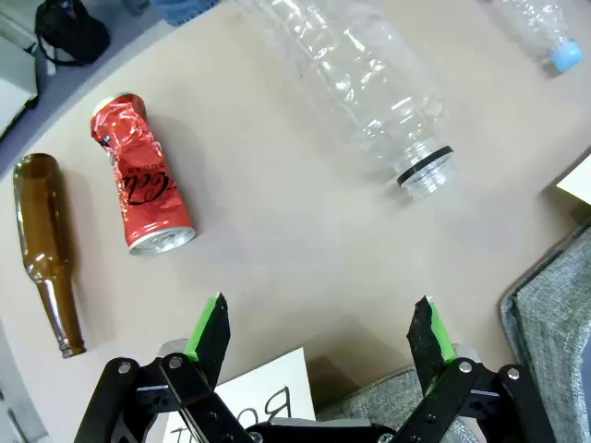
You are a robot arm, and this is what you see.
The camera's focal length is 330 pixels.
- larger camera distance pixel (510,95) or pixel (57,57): pixel (57,57)
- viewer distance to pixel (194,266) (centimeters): 25.7
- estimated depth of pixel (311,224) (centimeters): 24.5
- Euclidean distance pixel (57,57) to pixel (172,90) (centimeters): 156.9
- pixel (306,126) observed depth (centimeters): 25.2
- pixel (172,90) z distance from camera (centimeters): 27.6
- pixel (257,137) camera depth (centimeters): 25.8
